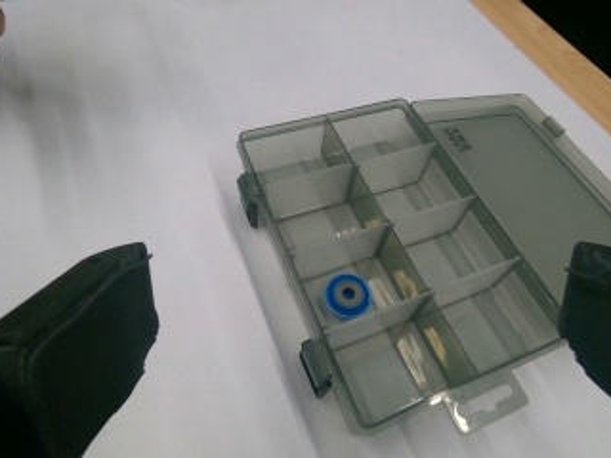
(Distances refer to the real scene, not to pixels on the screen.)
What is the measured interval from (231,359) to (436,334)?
117 mm

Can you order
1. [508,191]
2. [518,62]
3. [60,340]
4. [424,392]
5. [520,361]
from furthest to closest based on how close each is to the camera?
[518,62]
[508,191]
[424,392]
[520,361]
[60,340]

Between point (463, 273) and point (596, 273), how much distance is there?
0.22 metres

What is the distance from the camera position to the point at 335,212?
0.979 ft

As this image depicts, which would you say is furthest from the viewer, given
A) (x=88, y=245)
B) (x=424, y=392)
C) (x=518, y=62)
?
(x=518, y=62)

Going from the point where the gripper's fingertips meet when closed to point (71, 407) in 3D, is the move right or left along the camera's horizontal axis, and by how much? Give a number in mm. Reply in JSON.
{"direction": "left", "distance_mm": 48}

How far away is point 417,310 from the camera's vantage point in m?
0.24

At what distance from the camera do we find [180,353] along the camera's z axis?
0.784ft

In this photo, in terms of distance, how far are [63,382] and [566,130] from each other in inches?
16.80

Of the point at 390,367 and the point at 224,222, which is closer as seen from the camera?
the point at 390,367

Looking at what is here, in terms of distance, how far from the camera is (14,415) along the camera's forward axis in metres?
0.06

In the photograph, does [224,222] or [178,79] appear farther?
[178,79]

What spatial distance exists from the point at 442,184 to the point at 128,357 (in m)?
0.29

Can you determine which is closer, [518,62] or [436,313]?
[436,313]

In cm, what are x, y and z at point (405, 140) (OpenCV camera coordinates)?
(7.8, -6.9, 32.0)

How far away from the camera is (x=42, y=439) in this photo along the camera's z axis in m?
0.06

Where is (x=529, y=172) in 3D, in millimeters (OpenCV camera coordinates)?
(181, -45, 328)

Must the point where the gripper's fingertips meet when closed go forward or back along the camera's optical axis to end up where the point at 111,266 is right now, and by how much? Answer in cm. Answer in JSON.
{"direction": "back", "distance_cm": 3.5}

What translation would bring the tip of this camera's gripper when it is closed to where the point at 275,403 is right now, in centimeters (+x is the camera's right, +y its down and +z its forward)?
(-2.8, 9.0, 11.6)

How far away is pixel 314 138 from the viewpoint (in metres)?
0.31

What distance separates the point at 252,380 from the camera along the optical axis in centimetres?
23.4

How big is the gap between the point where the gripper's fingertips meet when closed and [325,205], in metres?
0.19

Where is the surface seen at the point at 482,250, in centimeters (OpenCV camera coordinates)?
(12.5, 1.6, 28.9)

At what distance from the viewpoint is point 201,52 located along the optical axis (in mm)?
387

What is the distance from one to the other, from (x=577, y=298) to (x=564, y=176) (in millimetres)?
304

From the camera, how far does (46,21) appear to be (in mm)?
394

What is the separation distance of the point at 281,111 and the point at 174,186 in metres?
0.11
